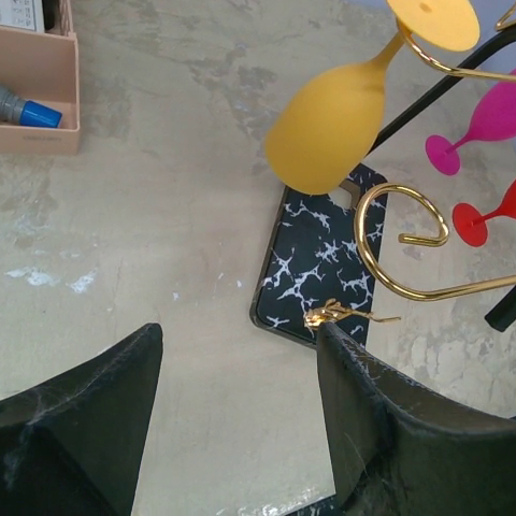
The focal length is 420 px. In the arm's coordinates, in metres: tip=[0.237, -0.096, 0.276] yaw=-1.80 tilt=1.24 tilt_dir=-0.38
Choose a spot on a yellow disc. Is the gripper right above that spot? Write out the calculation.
Yellow disc: at (446, 24)
Spot straight below the gripper: (129, 390)
Gap right in the image ~ 0.120 m
Gap up in the image ~ 0.190 m
Image right, in the arm's axes = (cos(yaw), sin(yaw)) = (cos(-1.80), sin(-1.80)) = (-0.227, -0.974)
Image up, in the arm's axes = (-sin(yaw), cos(yaw)) = (0.974, -0.227)
Move = gap right * image right + gap up * image up = 0.120 * (-0.227, -0.974) + 0.190 * (0.974, -0.227) = (0.158, -0.160) m
New position = tip + move = (0.237, -0.096) + (0.158, -0.160) = (0.395, -0.256) m
Distance to move = sqrt(0.158**2 + (-0.160)**2) = 0.225 m
Lined up (within 0.02 m)? 0.225 >= 0.02, so no
